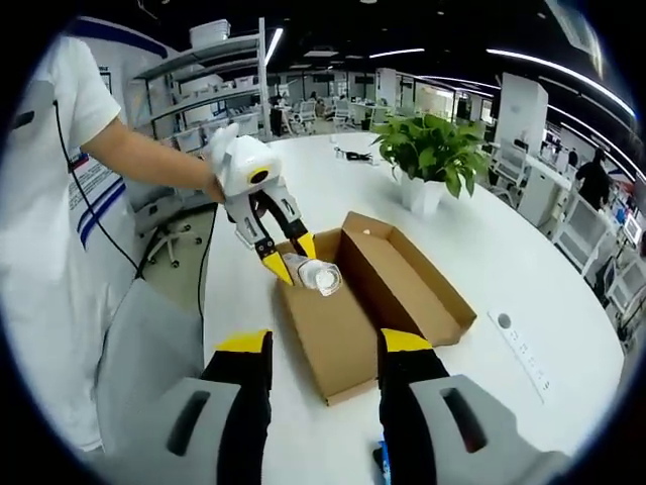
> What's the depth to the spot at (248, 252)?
about 53.2 cm
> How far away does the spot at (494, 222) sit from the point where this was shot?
about 60.0 cm
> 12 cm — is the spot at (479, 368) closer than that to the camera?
no
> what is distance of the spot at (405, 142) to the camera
about 52.3 cm
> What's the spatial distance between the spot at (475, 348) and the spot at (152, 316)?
about 58.1 cm
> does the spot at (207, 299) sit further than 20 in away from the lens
no
